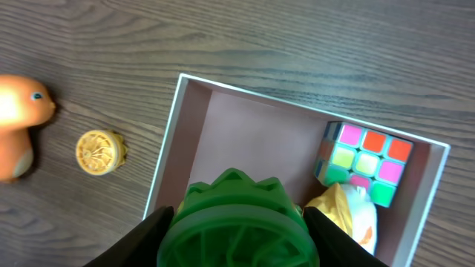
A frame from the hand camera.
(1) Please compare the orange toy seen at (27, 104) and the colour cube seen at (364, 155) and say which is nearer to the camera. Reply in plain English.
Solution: It looks like the colour cube is nearer.
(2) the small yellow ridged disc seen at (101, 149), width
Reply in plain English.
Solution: Looks like 5.4 cm.
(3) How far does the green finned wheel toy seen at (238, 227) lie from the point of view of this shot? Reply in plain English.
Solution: Estimated at 7.1 cm.
